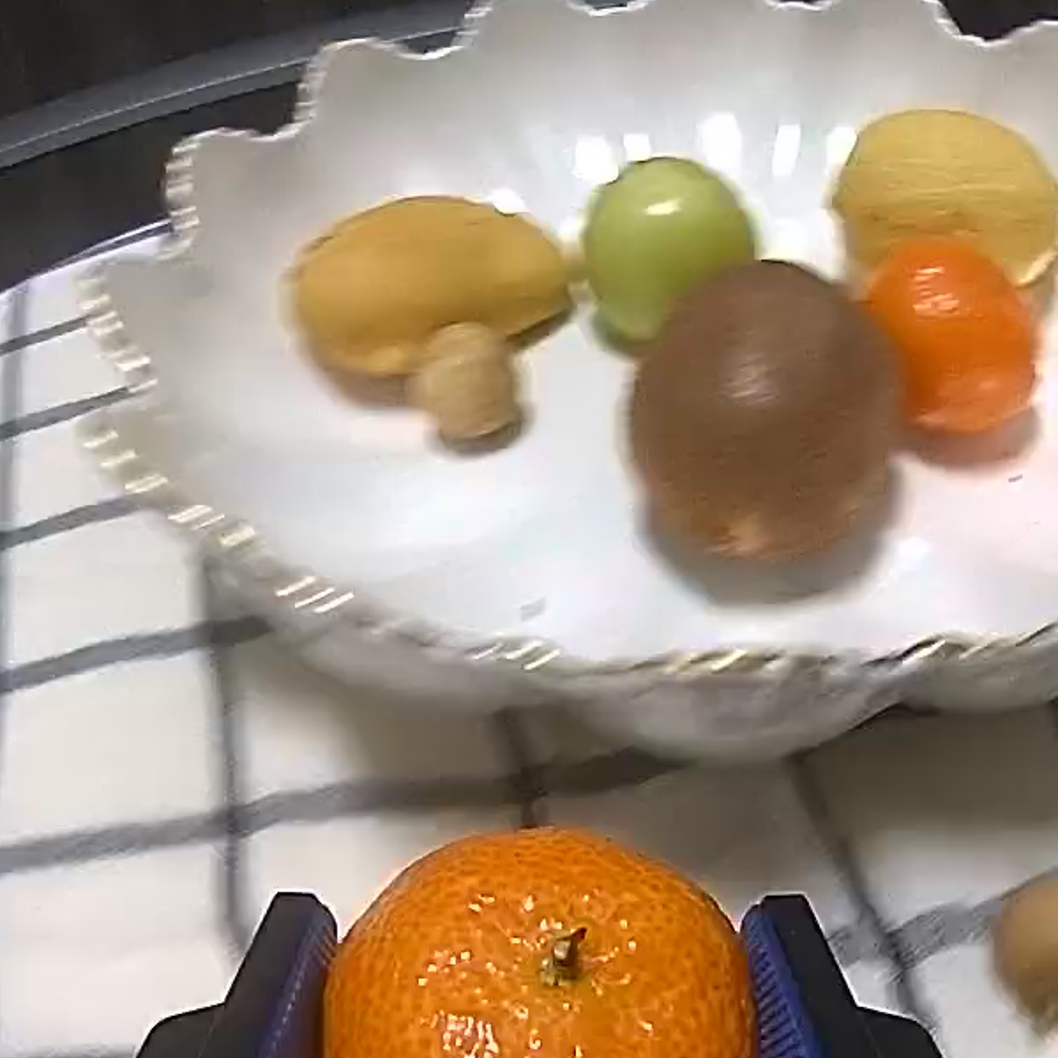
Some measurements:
1. From where the camera stands, is the tangerine seen at x=534, y=1011 or the scalloped white bowl seen at x=506, y=573 closer?
The tangerine
2. the depth at the lemon seen at x=956, y=175? Roughly is fine.
237 mm
3. What's the actual width across the kiwi seen at x=770, y=389? Roughly is fine.
55 mm
